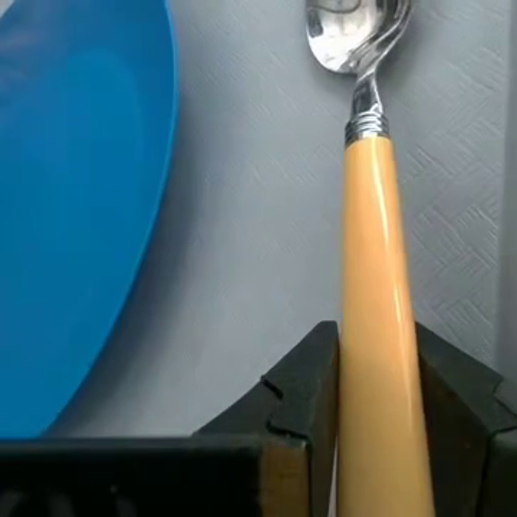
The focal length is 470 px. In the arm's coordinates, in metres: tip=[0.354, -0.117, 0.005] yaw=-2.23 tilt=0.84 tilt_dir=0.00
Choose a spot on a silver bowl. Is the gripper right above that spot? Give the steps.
Silver bowl: pixel (354, 32)
Where the gripper would land: (399, 343)
Error right in the picture ≈ -0.007 m
Error up in the picture ≈ 0.093 m
Picture right, in the arm's axes = (cos(yaw), sin(yaw)) = (cos(-2.23), sin(-2.23)) = (-0.612, -0.790)
Picture up, in the arm's axes = (-sin(yaw), cos(yaw)) = (0.790, -0.612)
Move = error right × picture right + error up × picture up = -0.007 × (-0.612, -0.790) + 0.093 × (0.790, -0.612) = (0.078, -0.051) m
Target = tip + move = (0.354, -0.117) + (0.078, -0.051) = (0.432, -0.168) m
Length of the move = √(0.078² + (-0.051)²) = 0.093 m
Lined up (within 0.02 m)? 0.093 ≥ 0.02, so no
